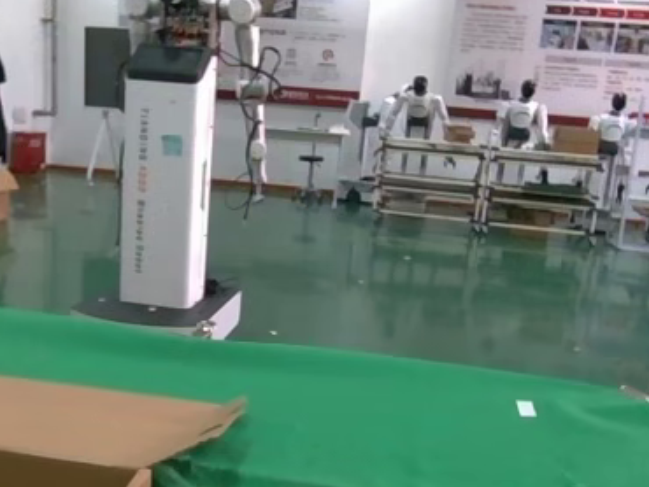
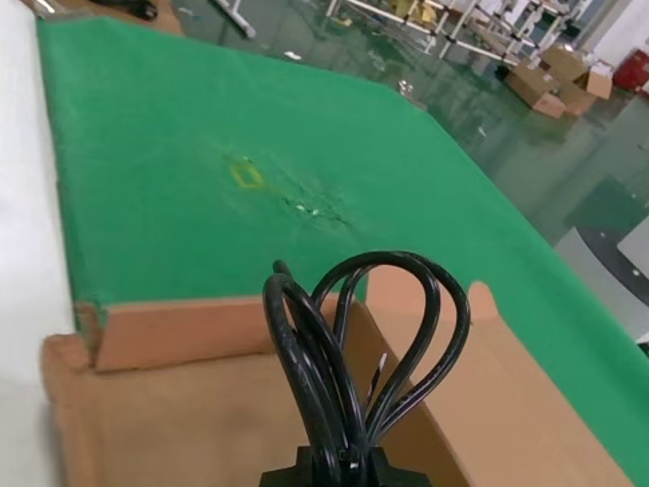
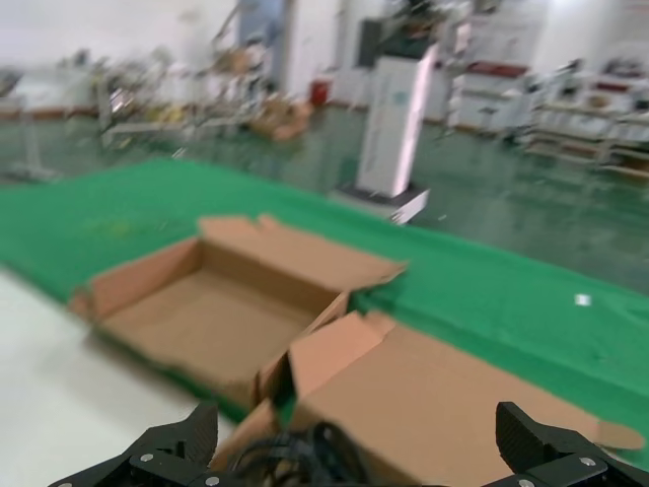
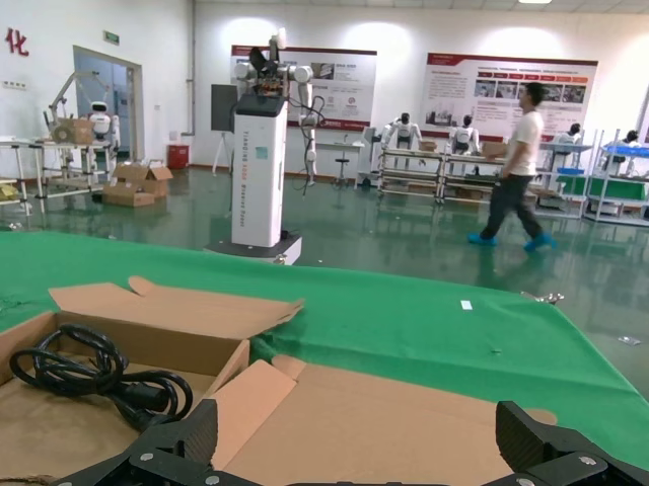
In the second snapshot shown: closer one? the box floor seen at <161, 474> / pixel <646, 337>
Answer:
In the comparison between the box floor seen at <161, 474> and pixel <646, 337>, the closer to the camera is the box floor seen at <161, 474>.
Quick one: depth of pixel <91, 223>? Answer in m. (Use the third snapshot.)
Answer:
The picture puts pixel <91, 223> at a depth of 0.69 m.
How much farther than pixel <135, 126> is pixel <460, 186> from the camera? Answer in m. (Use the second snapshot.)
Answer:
The depth gap between pixel <135, 126> and the farther pixel <460, 186> is 0.23 m.
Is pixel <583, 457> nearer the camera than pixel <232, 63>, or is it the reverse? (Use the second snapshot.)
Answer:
Of pixel <232, 63> and pixel <583, 457>, the one nearer the lens is pixel <583, 457>.
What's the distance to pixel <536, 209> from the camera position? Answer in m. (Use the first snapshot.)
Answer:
In camera coordinates, pixel <536, 209> has a depth of 6.13 m.
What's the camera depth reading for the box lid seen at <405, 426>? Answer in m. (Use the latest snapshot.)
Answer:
The z-distance from the camera to the box lid seen at <405, 426> is 0.38 m.
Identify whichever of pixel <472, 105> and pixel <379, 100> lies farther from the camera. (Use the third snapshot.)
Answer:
Between pixel <472, 105> and pixel <379, 100>, the one lying at greater depth is pixel <472, 105>.
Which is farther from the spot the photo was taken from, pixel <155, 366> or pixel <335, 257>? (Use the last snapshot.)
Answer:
Comparing pixel <155, 366> with pixel <335, 257>, the object at greater depth is pixel <335, 257>.
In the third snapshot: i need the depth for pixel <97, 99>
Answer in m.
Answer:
Measured from the camera, pixel <97, 99> is 4.47 m away.
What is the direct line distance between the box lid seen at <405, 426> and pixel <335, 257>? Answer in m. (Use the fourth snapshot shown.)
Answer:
As the crow flies, the box lid seen at <405, 426> to pixel <335, 257> is 3.07 m.
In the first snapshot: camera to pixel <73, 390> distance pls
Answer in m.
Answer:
The depth of pixel <73, 390> is 0.65 m.
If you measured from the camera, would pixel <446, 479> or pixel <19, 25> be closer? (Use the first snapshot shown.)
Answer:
Looking at pixel <446, 479> and pixel <19, 25>, what sits nearer the lens is pixel <446, 479>.
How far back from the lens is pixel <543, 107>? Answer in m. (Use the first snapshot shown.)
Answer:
The depth of pixel <543, 107> is 6.23 m.
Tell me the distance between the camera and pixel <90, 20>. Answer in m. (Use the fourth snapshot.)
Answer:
Seen from the camera, pixel <90, 20> lies at a depth of 5.09 m.
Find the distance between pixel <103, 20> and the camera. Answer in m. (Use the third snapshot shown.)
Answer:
The estimated depth of pixel <103, 20> from the camera is 4.28 m.
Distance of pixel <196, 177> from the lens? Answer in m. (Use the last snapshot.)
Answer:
Pixel <196, 177> has a depth from the camera of 6.57 m.
